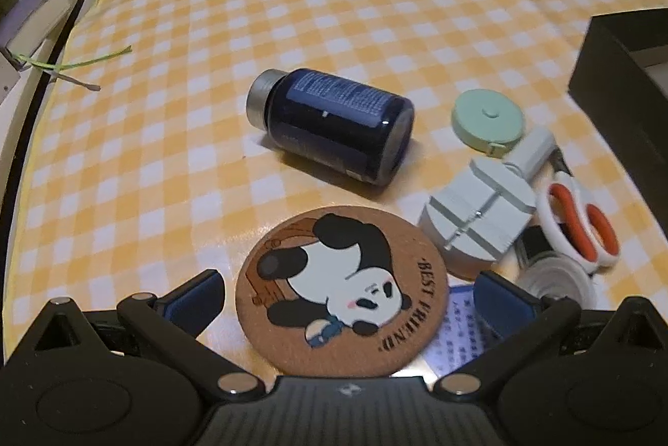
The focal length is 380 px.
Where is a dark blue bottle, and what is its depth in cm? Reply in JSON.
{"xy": [331, 124], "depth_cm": 19.4}
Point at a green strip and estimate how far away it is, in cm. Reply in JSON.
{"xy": [72, 66], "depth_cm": 32.2}
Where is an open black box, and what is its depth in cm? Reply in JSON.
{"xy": [654, 130], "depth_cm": 17.4}
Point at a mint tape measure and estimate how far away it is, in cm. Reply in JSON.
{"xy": [488, 119], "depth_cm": 23.2}
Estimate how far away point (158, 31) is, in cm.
33.6
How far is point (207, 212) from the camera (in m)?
0.217
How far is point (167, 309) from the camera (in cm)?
9.8
